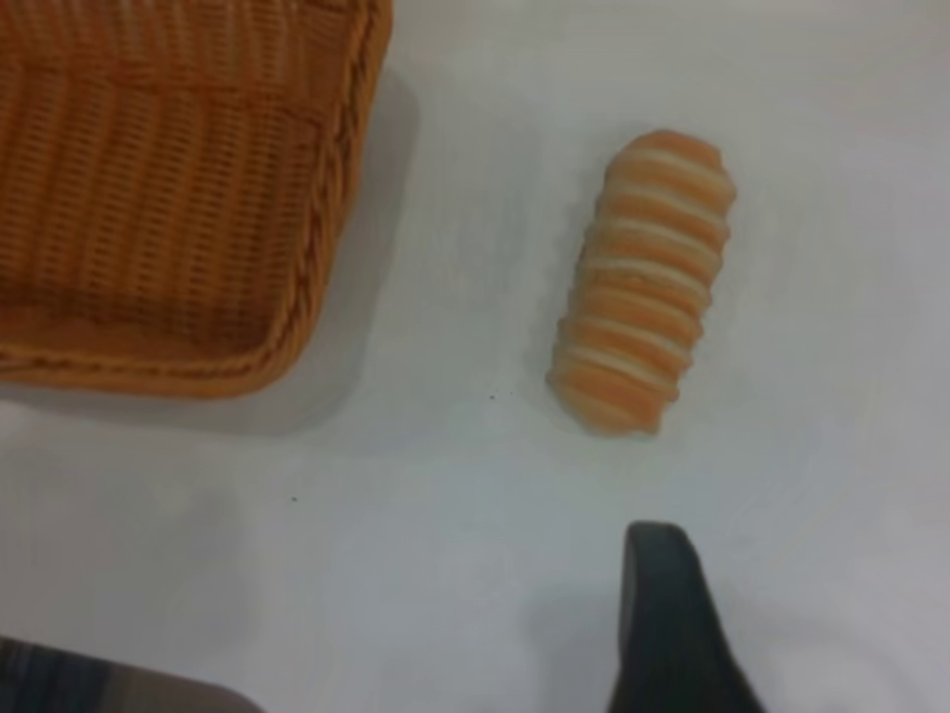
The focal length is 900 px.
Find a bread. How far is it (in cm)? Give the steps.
Location: (650, 259)
Endpoints: (600, 430), (689, 137)
Size in pixels = √((689 − 600)² + (430 − 137)²) = 306 px
Physical size ≈ 14.3 cm
Depth = focal length × physical size ÷ size in pixels = 900 × 14.3 ÷ 306 = 42.1 cm
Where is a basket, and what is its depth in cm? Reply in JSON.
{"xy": [183, 134], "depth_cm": 45.5}
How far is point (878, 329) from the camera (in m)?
0.433
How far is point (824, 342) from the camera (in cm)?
43.1
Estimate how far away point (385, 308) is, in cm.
44.0
